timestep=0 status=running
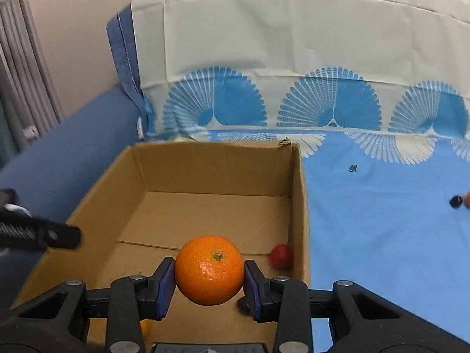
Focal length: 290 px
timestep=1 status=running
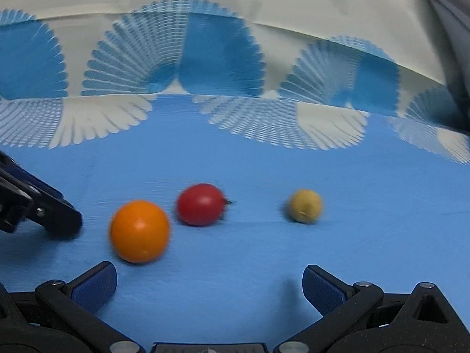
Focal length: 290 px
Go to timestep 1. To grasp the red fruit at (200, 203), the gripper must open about 1.4 inches.
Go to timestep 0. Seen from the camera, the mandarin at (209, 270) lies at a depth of 4.6 inches.
